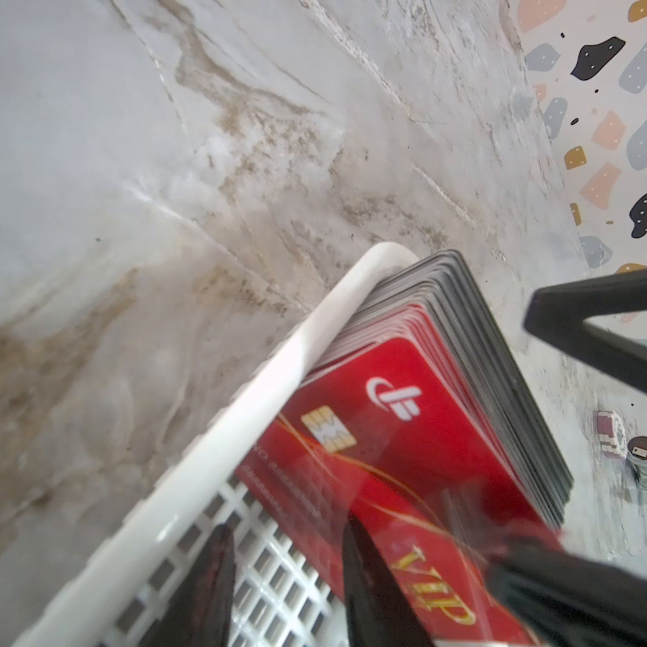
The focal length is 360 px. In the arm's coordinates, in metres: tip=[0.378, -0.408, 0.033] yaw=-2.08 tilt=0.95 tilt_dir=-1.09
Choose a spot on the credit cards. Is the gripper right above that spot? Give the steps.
Credit cards: at (404, 425)
Where the gripper would land: (265, 534)
Offset right in the picture ≈ 0.008 m
Offset up in the picture ≈ 0.027 m
Picture right, in the arm's axes = (cos(yaw), sin(yaw)) = (cos(-2.08), sin(-2.08)) = (-0.487, -0.873)
Picture up, in the arm's axes = (-sin(yaw), cos(yaw)) = (0.873, -0.487)
Move = offset right × picture right + offset up × picture up = 0.008 × (-0.487, -0.873) + 0.027 × (0.873, -0.487) = (0.020, -0.020) m
Goal = tip + move = (0.378, -0.408) + (0.020, -0.020) = (0.398, -0.428) m
Length of the move = √(0.020² + (-0.020)²) = 0.028 m
Lined up (within 0.02 m)? 0.028 ≥ 0.02, so no
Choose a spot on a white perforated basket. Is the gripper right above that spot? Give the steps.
White perforated basket: at (254, 392)
Where the gripper would land: (265, 534)
Offset right in the picture ≈ -0.027 m
Offset up in the picture ≈ 0.032 m
Picture right, in the arm's axes = (cos(yaw), sin(yaw)) = (cos(-2.08), sin(-2.08)) = (-0.487, -0.873)
Picture up, in the arm's axes = (-sin(yaw), cos(yaw)) = (0.873, -0.487)
Move = offset right × picture right + offset up × picture up = -0.027 × (-0.487, -0.873) + 0.032 × (0.873, -0.487) = (0.041, 0.008) m
Goal = tip + move = (0.378, -0.408) + (0.041, 0.008) = (0.419, -0.400) m
Length of the move = √(0.041² + 0.008²) = 0.042 m
Lined up (within 0.02 m)? 0.042 ≥ 0.02, so no
